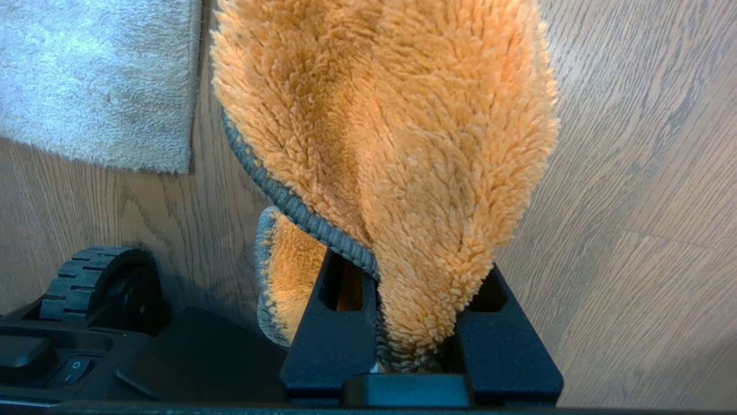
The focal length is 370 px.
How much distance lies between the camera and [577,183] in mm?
450

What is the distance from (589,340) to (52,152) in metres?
0.753

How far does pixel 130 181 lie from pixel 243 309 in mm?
229

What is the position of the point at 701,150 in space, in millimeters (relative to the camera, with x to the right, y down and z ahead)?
(386, -62, 422)

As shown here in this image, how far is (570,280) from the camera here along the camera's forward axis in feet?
1.674

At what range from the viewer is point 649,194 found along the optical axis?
1.472 ft

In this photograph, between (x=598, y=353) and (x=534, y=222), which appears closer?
(x=534, y=222)

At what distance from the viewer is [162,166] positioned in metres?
0.425

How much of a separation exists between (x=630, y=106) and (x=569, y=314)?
30.0cm

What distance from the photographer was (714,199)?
0.439 m

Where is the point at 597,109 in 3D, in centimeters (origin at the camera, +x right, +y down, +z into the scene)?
(25.9, -10.6, 41.2)

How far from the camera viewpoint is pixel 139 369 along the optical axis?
349 mm

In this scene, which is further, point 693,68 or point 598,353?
point 598,353

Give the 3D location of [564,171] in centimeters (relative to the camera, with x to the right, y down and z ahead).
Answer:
(23.7, -3.9, 44.3)

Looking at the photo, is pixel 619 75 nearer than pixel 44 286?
Yes

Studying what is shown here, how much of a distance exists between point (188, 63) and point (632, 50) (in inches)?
18.47

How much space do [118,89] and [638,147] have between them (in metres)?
0.581

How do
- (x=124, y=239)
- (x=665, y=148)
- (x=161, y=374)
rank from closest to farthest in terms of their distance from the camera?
(x=161, y=374)
(x=665, y=148)
(x=124, y=239)

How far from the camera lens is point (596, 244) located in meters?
0.484

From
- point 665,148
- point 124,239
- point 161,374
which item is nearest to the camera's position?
point 161,374

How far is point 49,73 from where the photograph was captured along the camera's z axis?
1.279 feet

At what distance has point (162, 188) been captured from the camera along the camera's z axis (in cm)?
46.6

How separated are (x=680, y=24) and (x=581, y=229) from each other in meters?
0.242
